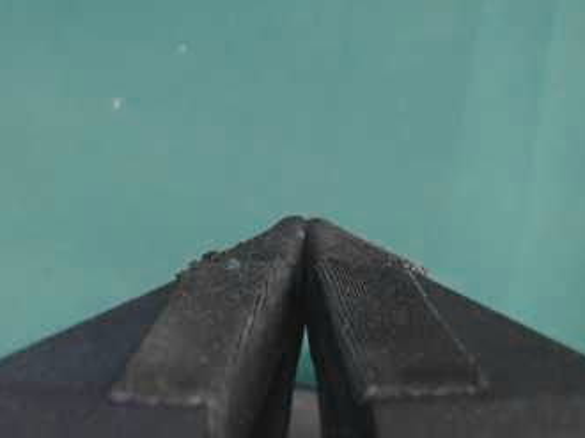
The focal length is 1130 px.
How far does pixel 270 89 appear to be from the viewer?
1.190 feet

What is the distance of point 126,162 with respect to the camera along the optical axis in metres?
0.365

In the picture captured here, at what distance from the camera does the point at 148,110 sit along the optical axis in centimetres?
36.2

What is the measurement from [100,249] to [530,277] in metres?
0.143

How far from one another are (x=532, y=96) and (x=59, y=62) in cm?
15.3

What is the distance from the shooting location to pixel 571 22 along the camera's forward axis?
363mm

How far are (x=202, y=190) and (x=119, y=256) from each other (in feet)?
0.115

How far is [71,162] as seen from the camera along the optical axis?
0.364 m

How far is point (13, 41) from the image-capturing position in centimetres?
35.6

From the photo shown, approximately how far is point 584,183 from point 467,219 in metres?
0.040

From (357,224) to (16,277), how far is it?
4.45 inches

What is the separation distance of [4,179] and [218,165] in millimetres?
69

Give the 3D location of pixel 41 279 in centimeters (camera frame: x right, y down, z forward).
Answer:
(-8.2, 2.0, 37.0)

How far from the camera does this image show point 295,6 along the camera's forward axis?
14.11 inches

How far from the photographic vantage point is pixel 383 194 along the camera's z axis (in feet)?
1.215

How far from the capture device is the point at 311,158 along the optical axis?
367 mm

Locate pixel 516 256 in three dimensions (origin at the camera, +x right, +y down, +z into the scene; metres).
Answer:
(0.075, 0.012, 0.376)

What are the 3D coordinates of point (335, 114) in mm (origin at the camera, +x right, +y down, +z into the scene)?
(14, -34, 365)
